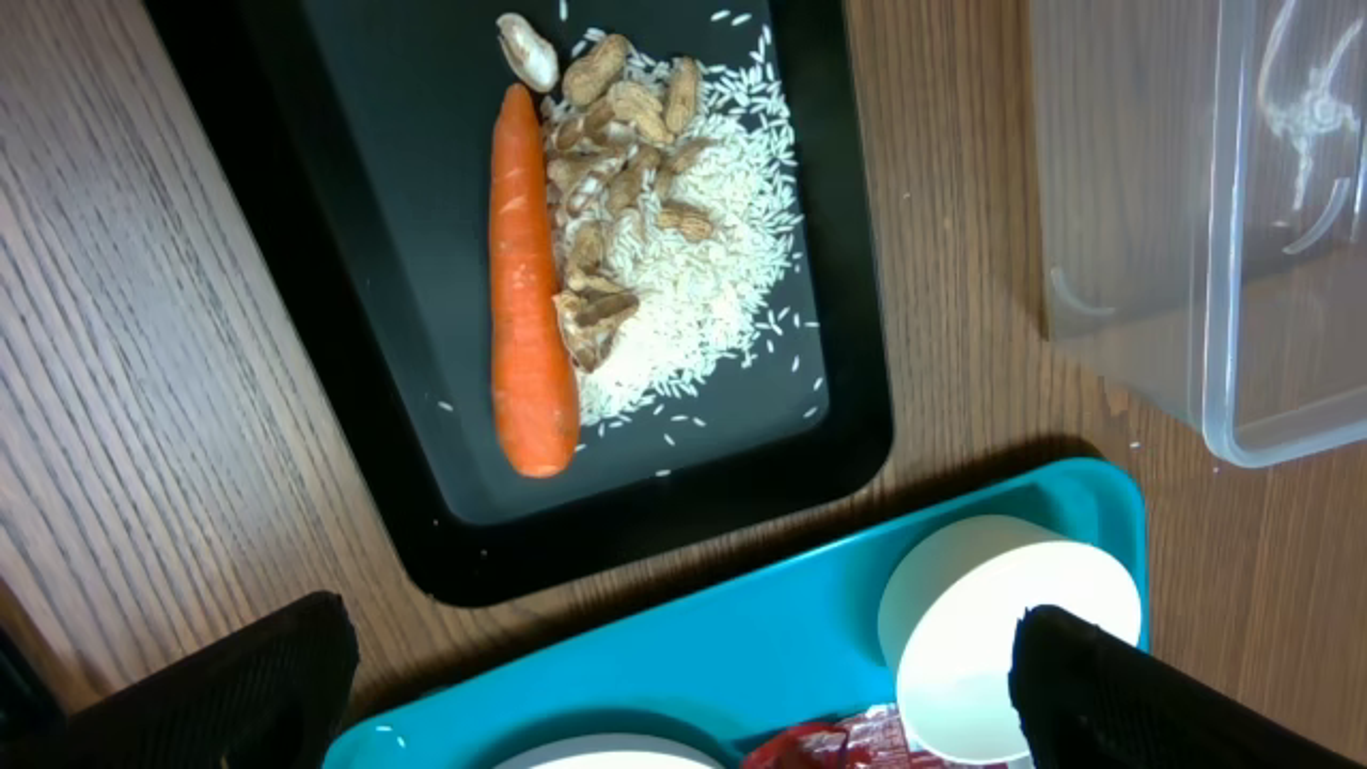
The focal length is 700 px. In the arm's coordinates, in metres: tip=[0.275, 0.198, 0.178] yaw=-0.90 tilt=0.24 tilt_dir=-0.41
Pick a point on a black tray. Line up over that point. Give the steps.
Black tray: pixel (344, 88)
Where the gripper would land: (585, 333)
Error right in the image ~ -0.074 m
Error up in the image ~ 0.079 m
Image right, in the arm's axes = (cos(yaw), sin(yaw)) = (cos(-0.90), sin(-0.90)) = (0.622, -0.783)
Image up, in the arm's axes = (-sin(yaw), cos(yaw)) = (0.783, 0.622)
Move = error right * image right + error up * image up = -0.074 * (0.622, -0.783) + 0.079 * (0.783, 0.622) = (0.016, 0.107) m
Target = tip + move = (0.275, 0.198) + (0.016, 0.107) = (0.291, 0.305) m
Length of the move = sqrt(0.016**2 + 0.107**2) = 0.108 m
Lined up already (within 0.02 m)? 0.108 >= 0.02, so no
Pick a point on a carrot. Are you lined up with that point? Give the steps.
Carrot: pixel (535, 377)
Where the gripper would land: (585, 333)
Error right in the image ~ -0.018 m
Error up in the image ~ -0.015 m
Image right, in the arm's axes = (cos(yaw), sin(yaw)) = (cos(-0.90), sin(-0.90)) = (0.622, -0.783)
Image up, in the arm's axes = (-sin(yaw), cos(yaw)) = (0.783, 0.622)
Move = error right * image right + error up * image up = -0.018 * (0.622, -0.783) + (-0.015) * (0.783, 0.622) = (-0.023, 0.005) m
Target = tip + move = (0.275, 0.198) + (-0.023, 0.005) = (0.252, 0.203) m
Length of the move = sqrt((-0.023)**2 + 0.005**2) = 0.024 m
Lined up (within 0.02 m)? 0.024 >= 0.02, so no
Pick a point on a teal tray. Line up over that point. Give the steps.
Teal tray: pixel (742, 661)
Where the gripper would land: (585, 333)
Error right in the image ~ 0.071 m
Error up in the image ~ -0.178 m
Image right, in the arm's axes = (cos(yaw), sin(yaw)) = (cos(-0.90), sin(-0.90)) = (0.622, -0.783)
Image up, in the arm's axes = (-sin(yaw), cos(yaw)) = (0.783, 0.622)
Move = error right * image right + error up * image up = 0.071 * (0.622, -0.783) + (-0.178) * (0.783, 0.622) = (-0.095, -0.166) m
Target = tip + move = (0.275, 0.198) + (-0.095, -0.166) = (0.180, 0.032) m
Length of the move = sqrt((-0.095)**2 + (-0.166)**2) = 0.191 m
Lined up already (within 0.02 m)? 0.191 >= 0.02, so no
